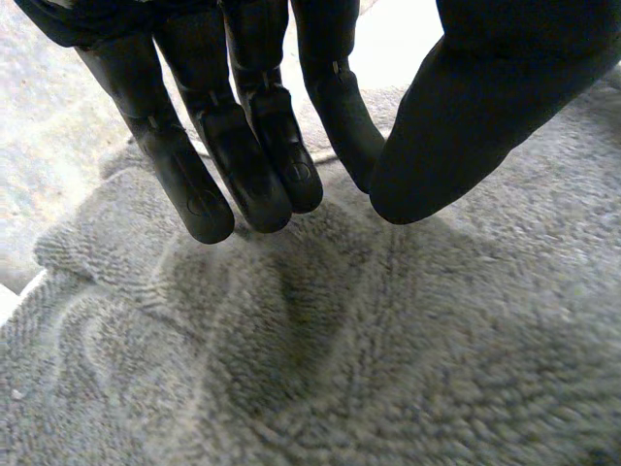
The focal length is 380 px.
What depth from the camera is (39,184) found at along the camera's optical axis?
44.3cm

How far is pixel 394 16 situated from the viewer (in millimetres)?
442

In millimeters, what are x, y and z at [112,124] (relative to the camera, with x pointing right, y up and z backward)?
(-244, 137, -464)

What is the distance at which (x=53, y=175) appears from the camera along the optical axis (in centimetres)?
44.8

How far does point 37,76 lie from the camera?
41.7 centimetres

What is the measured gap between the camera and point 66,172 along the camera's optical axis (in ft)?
1.488

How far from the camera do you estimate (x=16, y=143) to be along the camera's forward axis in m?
0.424

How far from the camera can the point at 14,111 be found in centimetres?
41.6

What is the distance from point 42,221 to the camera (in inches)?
17.87

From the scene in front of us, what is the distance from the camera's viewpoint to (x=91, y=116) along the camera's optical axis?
0.451 metres
